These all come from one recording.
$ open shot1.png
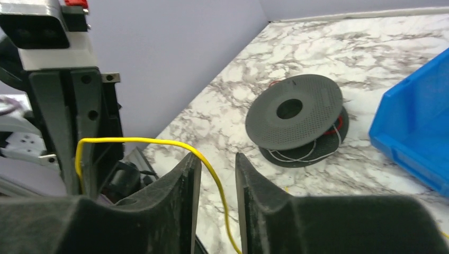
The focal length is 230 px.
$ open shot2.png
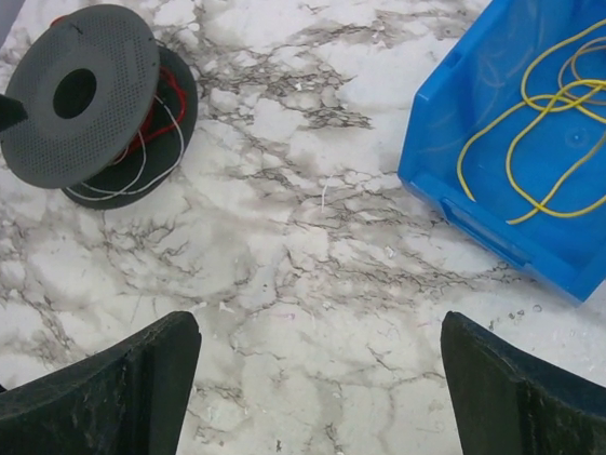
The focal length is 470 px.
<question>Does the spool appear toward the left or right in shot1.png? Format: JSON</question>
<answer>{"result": "right"}</answer>
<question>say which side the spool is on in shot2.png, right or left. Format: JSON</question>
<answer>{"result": "left"}</answer>
